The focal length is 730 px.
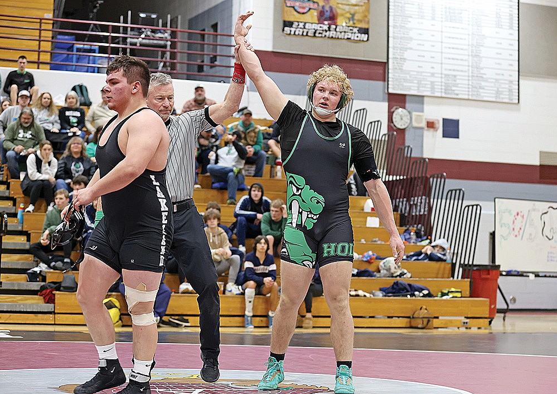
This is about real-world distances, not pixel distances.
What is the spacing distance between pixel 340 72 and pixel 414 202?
29.8ft

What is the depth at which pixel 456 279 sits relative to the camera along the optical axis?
1102 cm

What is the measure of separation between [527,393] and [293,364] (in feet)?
5.78

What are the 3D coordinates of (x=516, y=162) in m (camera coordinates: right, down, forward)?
(5.21, -0.75, 15.88)

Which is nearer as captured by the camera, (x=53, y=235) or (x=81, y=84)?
(x=53, y=235)

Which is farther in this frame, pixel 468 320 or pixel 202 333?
pixel 468 320

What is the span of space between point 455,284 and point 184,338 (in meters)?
5.07

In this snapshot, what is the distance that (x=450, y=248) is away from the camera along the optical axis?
39.5 feet

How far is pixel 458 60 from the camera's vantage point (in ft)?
51.9

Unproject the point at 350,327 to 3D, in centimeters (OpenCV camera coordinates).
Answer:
(39, 71, 397)

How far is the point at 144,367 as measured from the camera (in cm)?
337

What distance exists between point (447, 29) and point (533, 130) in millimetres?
2949

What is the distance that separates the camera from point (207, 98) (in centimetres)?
1405

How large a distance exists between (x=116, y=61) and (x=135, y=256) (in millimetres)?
942

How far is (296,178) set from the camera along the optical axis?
4.09 m

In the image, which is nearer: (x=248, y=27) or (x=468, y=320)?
(x=248, y=27)

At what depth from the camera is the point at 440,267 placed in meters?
11.4

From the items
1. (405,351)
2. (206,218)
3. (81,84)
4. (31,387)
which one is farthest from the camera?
(81,84)

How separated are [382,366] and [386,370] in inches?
8.2

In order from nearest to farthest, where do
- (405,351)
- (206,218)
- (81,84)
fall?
(405,351) → (206,218) → (81,84)

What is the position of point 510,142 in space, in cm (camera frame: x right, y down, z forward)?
(510, -119, 1595)

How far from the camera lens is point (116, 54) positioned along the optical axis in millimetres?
16908

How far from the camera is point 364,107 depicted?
15165 millimetres
